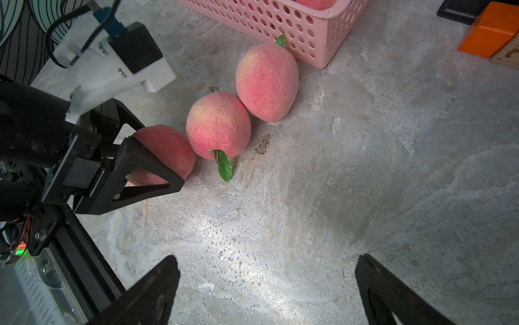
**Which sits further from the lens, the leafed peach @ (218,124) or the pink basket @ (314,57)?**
the pink basket

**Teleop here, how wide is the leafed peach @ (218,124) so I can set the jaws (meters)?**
around 0.072 meters

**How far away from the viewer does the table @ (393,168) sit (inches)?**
around 7.6 inches

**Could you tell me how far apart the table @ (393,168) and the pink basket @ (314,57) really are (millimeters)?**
around 150 millimeters

